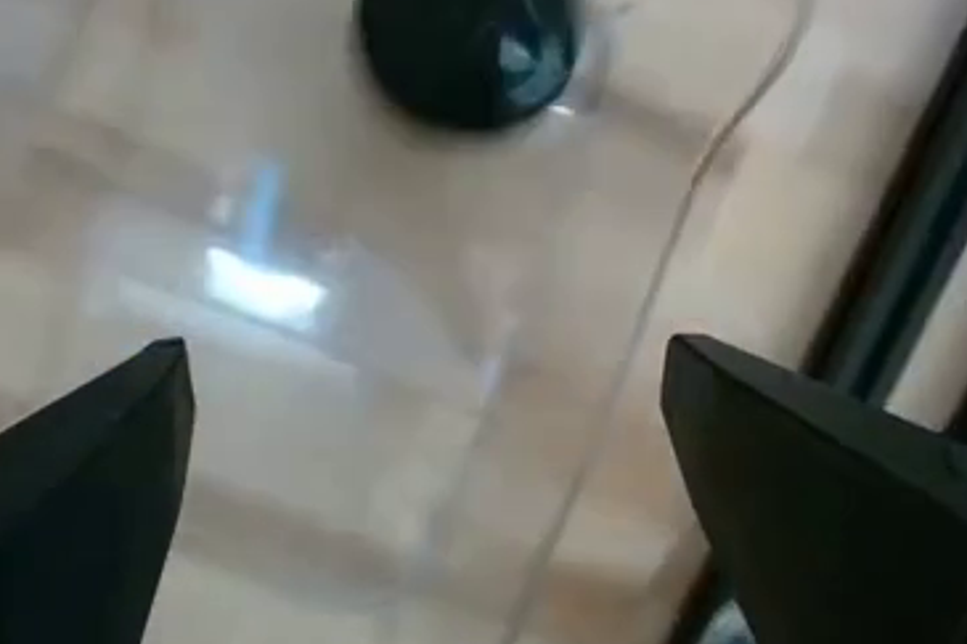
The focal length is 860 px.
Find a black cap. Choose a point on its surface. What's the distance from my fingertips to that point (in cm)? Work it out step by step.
Where the fingertips would meet: at (452, 389), depth ~ 10.9 cm
Black cap: at (470, 25), depth ~ 16.8 cm
Forward = object depth - fingertip depth = 16.8 - 10.9 = 5.9 cm
Right of the fingertips ~ 0.9 cm
Down from the fingertips ~ -6.1 cm
Straight-line distance = sqrt(forward**2 + right**2 + down**2) = sqrt(5.9**2 + 0.9**2 + (-6.1)**2) = 8.5 cm
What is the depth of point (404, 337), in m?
0.291
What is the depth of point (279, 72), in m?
0.282
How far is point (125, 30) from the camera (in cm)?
28.2
